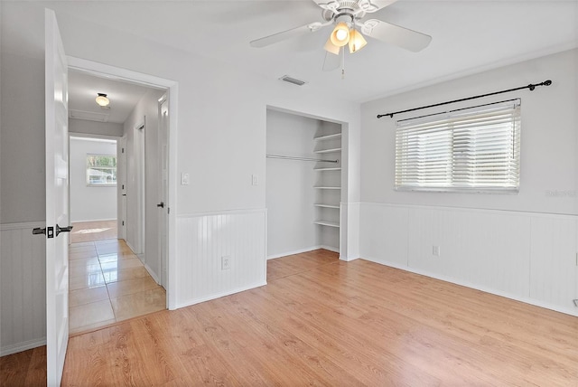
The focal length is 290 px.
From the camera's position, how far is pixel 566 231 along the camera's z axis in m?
2.72

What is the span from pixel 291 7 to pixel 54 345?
2.50 metres

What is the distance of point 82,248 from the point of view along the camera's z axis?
5.16 meters

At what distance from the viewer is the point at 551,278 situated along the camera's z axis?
111 inches

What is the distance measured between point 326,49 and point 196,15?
101 cm

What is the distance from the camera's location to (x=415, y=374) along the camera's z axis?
1.84 m

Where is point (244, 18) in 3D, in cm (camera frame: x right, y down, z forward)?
(-34, -132, 222)

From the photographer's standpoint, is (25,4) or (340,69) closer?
(25,4)

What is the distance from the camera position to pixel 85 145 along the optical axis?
8492 millimetres

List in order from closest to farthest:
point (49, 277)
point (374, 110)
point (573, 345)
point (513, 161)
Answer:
point (49, 277), point (573, 345), point (513, 161), point (374, 110)

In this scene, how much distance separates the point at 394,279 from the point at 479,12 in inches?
110

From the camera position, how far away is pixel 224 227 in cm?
309

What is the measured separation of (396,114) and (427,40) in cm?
228

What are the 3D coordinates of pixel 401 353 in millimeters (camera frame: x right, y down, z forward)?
(790, 1127, 2064)

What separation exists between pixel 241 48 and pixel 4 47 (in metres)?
1.69

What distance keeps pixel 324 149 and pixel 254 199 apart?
2.20m

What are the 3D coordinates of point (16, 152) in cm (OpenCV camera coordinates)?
(-188, -28, 203)

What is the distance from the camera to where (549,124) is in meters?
2.82

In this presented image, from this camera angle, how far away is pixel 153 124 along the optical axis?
3713 millimetres

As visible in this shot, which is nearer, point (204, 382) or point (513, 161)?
point (204, 382)

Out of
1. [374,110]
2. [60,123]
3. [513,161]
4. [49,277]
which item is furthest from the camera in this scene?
[374,110]

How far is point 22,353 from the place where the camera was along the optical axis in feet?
6.69

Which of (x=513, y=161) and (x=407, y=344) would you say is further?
(x=513, y=161)
